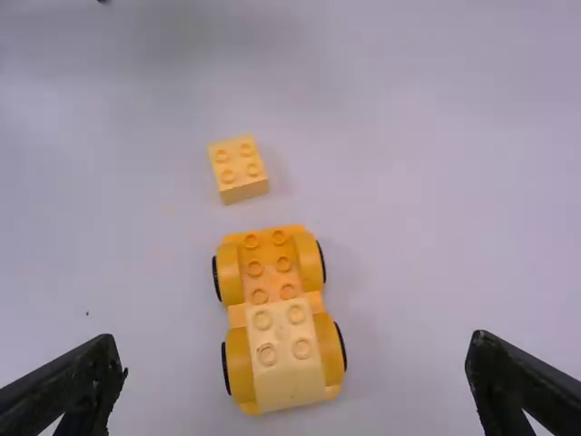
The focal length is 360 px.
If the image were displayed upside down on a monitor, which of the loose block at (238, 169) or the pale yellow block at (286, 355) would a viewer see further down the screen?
the loose block

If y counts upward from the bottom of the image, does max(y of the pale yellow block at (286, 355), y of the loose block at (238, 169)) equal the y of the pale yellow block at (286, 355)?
no

